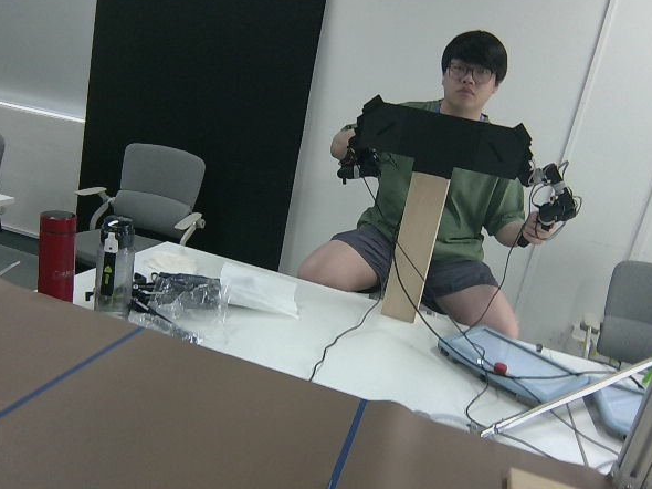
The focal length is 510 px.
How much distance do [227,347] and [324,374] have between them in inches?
8.90

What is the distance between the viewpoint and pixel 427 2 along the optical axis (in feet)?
7.807

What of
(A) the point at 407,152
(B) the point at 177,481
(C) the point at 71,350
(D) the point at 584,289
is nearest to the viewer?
(B) the point at 177,481

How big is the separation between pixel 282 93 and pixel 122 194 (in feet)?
3.166

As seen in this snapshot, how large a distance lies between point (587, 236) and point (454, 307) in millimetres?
1073

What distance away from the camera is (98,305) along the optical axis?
3.542 feet

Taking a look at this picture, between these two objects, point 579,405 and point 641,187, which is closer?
point 579,405

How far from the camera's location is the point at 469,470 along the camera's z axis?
791mm

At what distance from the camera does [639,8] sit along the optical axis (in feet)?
7.131

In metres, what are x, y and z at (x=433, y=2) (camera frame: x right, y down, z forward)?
(0.495, -1.109, 2.373)

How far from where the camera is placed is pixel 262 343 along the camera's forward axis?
1.205 meters

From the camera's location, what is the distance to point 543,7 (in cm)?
226.6

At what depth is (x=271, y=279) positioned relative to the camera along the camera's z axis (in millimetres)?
1420

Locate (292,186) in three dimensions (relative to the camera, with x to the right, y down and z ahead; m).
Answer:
(-0.168, -0.289, 2.572)

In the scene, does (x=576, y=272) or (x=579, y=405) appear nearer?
(x=579, y=405)

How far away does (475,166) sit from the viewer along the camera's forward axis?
1.262 meters

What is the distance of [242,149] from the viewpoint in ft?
8.459

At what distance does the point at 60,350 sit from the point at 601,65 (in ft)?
7.702

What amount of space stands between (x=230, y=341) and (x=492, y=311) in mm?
858

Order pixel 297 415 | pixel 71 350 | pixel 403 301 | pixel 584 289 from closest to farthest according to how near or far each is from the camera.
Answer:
pixel 297 415 < pixel 71 350 < pixel 403 301 < pixel 584 289

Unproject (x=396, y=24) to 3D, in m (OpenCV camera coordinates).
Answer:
(0.329, -1.028, 2.424)

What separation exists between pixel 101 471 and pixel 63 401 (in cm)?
17.4
